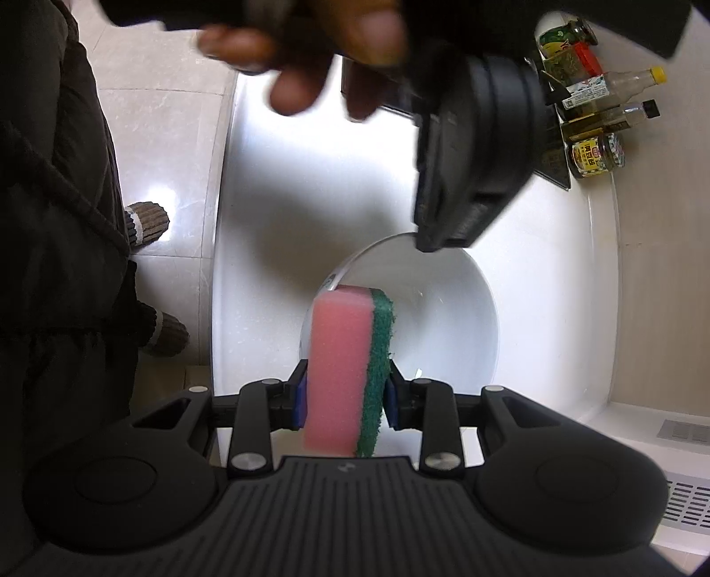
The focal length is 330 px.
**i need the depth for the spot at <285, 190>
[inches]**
9.3 inches.

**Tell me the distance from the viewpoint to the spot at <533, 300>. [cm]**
36.2 centimetres.

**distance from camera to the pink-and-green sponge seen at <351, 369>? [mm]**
113 millimetres.

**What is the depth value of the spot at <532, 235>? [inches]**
14.2 inches.

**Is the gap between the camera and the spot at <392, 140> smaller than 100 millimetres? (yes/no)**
No.

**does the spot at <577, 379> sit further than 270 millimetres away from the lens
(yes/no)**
Yes.

